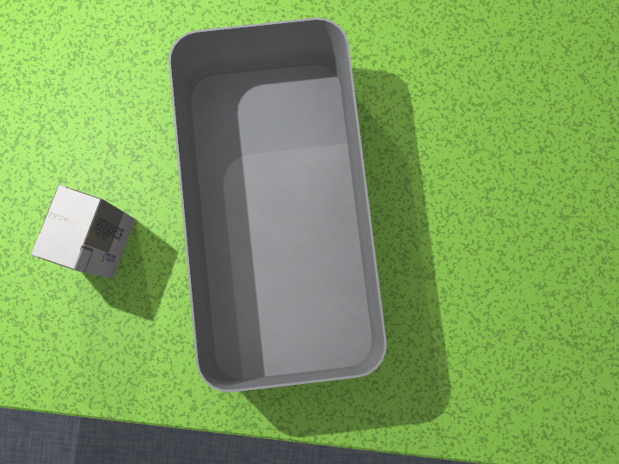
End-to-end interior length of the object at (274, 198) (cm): 23.8
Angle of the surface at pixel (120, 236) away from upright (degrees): 0
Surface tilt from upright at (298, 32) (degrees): 0
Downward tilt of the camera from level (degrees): 83
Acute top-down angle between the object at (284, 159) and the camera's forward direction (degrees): 9
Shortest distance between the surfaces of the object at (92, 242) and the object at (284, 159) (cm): 5.0
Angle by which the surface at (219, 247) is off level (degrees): 0
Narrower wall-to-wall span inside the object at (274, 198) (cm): 11.9
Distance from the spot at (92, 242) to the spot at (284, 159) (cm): 16.3
